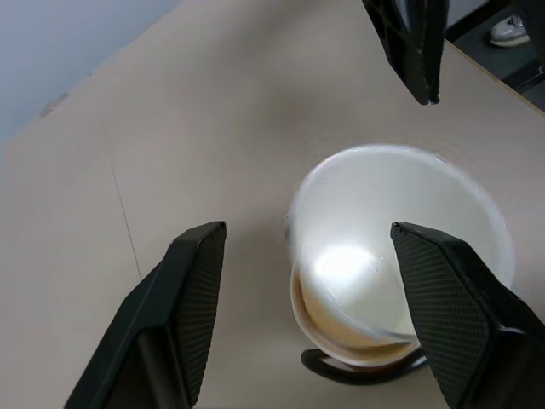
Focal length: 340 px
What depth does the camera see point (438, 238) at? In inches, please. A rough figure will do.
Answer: It's about 3 in away.
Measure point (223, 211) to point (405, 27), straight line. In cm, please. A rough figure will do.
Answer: ~27 cm
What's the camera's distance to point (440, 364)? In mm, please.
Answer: About 75 mm.
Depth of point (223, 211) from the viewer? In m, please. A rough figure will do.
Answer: Approximately 0.34 m.
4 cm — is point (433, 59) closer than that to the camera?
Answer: No.
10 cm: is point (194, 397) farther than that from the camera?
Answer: No.
